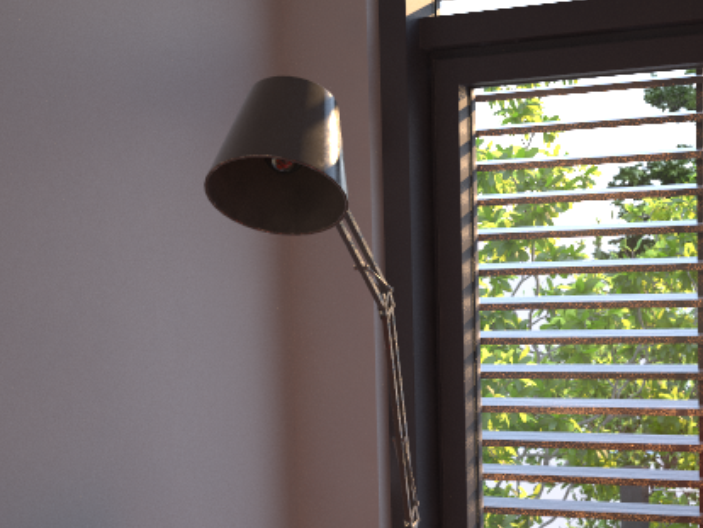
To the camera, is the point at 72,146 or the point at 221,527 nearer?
the point at 72,146

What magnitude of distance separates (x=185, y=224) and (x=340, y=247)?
0.38 metres

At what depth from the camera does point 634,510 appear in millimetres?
2895

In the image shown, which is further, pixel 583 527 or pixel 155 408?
pixel 583 527

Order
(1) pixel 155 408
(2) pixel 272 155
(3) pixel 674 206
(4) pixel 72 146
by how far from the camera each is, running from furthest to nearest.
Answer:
(3) pixel 674 206
(1) pixel 155 408
(4) pixel 72 146
(2) pixel 272 155

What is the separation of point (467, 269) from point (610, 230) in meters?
0.31

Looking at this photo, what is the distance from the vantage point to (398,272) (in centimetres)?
301

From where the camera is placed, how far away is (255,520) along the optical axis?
9.61 ft

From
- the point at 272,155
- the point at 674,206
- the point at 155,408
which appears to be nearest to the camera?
the point at 272,155

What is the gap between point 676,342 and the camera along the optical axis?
113 inches

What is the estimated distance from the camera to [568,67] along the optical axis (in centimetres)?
292

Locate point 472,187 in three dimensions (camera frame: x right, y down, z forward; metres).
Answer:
(0.25, -0.15, 3.07)

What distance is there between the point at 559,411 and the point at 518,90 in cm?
64

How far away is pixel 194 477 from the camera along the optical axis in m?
2.76

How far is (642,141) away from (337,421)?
816 millimetres

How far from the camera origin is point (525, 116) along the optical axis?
3.02 meters

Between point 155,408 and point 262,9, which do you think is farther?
point 262,9

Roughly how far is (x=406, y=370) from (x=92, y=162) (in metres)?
0.80

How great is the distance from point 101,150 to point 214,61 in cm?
39

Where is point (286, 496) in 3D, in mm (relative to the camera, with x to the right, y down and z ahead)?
(-133, 472, 3029)

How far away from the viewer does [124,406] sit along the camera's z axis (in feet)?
8.49

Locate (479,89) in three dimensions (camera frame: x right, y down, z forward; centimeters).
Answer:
(26, -35, 307)

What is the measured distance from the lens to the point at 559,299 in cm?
298
